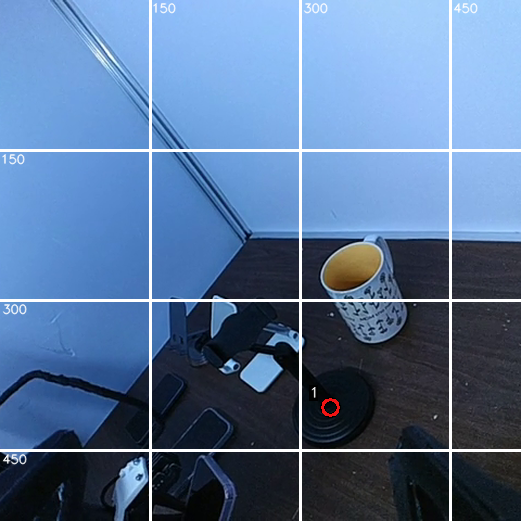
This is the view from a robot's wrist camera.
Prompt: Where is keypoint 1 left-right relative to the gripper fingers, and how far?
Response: Best guess: 0.122 m right.

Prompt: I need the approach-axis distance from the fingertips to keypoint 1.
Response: That'd be 0.256 m.

